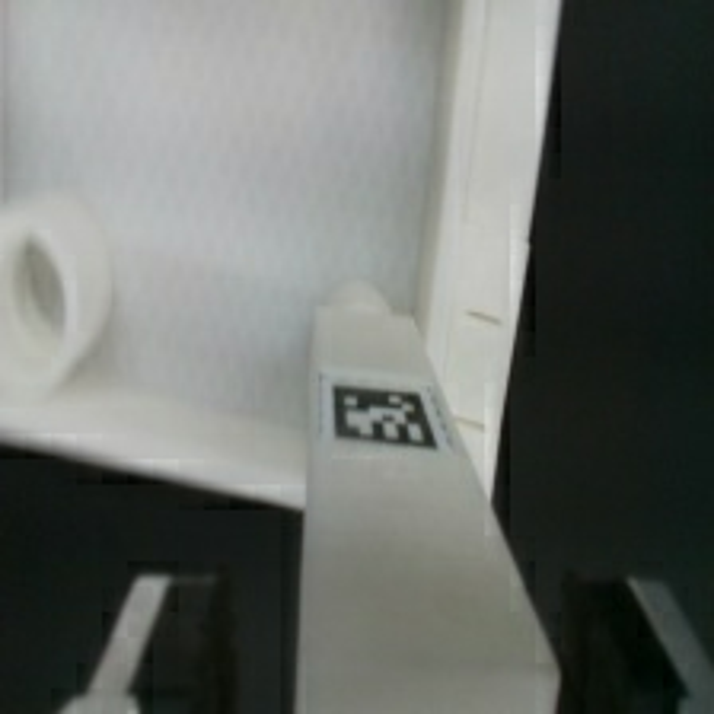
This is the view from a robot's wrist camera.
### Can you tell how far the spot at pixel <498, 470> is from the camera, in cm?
19.7

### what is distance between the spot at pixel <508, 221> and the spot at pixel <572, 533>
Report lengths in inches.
3.5

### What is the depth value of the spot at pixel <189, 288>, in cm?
17.7

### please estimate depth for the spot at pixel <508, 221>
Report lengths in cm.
15.5

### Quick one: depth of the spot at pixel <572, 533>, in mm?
203

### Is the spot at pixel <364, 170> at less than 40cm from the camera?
Yes

